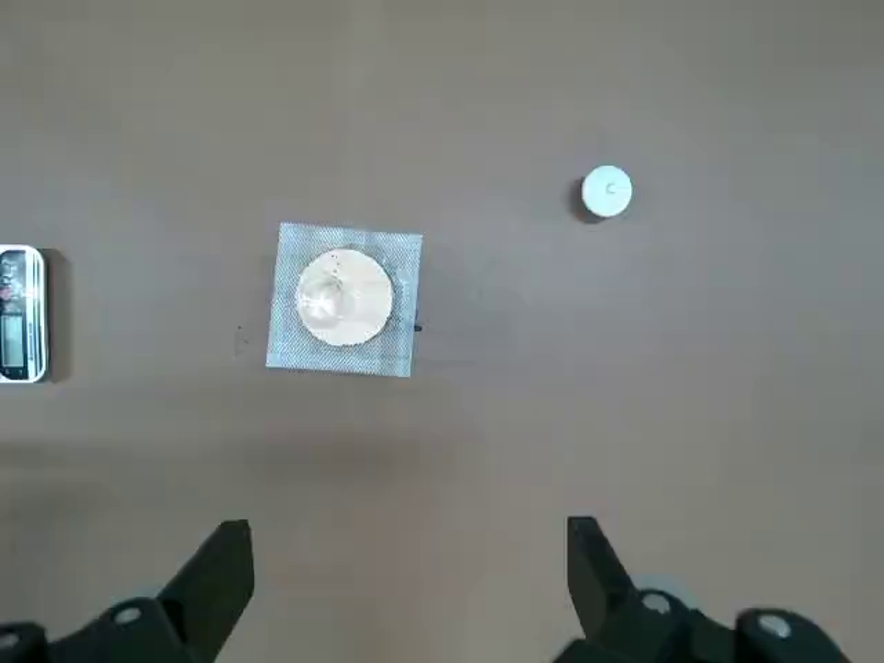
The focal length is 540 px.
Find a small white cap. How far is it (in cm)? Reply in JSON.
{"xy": [605, 192], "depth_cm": 56.0}
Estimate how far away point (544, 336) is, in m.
0.598
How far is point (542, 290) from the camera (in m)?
0.596
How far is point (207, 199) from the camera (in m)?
0.592
